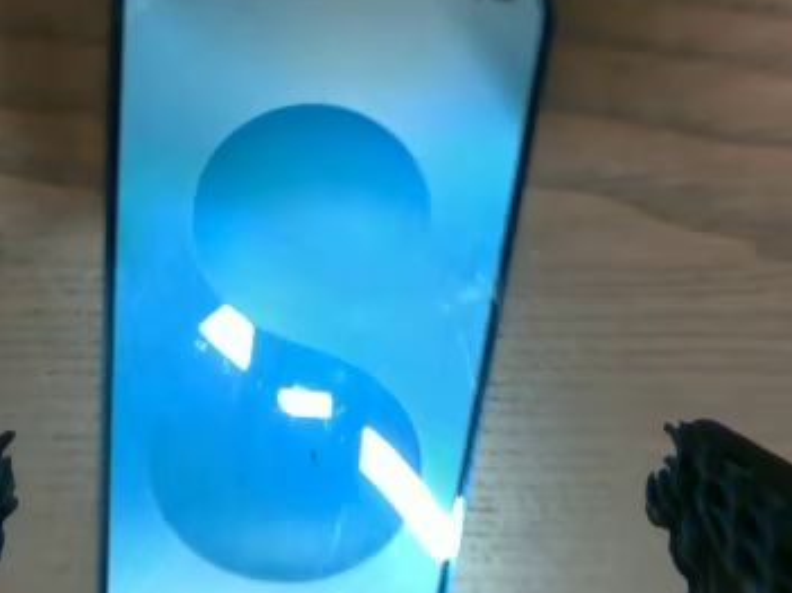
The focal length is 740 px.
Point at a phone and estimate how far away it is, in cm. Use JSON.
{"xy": [330, 62], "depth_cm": 12.6}
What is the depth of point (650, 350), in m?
0.153
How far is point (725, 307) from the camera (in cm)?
15.2
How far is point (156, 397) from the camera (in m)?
0.143
